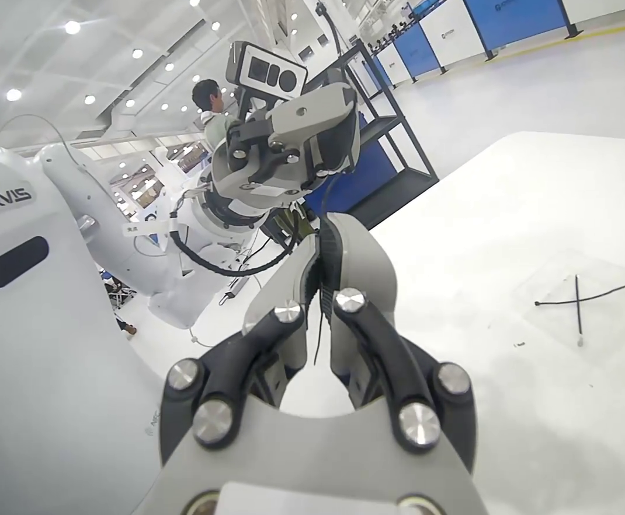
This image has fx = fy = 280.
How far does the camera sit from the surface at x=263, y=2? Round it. 468 cm.
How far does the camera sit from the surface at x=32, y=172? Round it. 27 cm.
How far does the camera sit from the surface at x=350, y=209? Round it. 171 cm.
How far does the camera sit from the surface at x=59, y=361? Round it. 26 cm.
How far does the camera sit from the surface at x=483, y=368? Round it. 33 cm.
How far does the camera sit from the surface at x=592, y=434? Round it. 23 cm.
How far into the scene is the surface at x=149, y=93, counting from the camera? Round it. 540 cm.
